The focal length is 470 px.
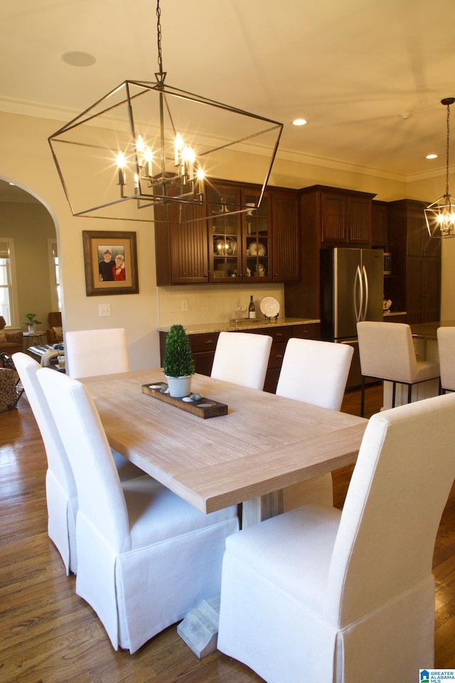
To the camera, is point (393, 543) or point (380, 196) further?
point (380, 196)

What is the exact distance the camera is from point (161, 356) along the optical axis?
15.6 feet

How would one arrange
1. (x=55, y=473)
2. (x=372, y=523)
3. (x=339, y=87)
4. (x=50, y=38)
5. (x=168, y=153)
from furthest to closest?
(x=168, y=153), (x=339, y=87), (x=50, y=38), (x=55, y=473), (x=372, y=523)

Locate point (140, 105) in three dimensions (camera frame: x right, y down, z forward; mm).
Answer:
(-725, -1962, 3916)

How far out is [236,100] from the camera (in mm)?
3924

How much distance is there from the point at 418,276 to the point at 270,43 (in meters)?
4.43

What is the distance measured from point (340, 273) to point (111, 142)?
109 inches

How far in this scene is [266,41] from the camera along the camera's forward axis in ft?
9.67

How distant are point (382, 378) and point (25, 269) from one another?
7.39m

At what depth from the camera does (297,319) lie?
18.2 ft

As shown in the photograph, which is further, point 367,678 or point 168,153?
point 168,153

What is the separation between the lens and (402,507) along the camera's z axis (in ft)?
3.83

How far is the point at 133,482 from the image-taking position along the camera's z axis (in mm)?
1996

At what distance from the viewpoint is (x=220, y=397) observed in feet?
7.89

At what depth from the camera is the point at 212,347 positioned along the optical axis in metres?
4.55

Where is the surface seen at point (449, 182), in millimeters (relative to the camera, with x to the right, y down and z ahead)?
(3138, -2245, 6645)

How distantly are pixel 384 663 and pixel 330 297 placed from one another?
4.31 metres

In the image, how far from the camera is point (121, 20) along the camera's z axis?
8.72 feet

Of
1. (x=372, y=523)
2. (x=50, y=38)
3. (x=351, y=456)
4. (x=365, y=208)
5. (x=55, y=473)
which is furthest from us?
(x=365, y=208)

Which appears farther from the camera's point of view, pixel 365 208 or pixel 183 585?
pixel 365 208

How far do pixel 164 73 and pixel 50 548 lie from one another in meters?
2.19

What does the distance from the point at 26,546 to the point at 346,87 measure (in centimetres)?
382

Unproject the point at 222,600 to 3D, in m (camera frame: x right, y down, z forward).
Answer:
(-0.02, 0.86, 1.57)
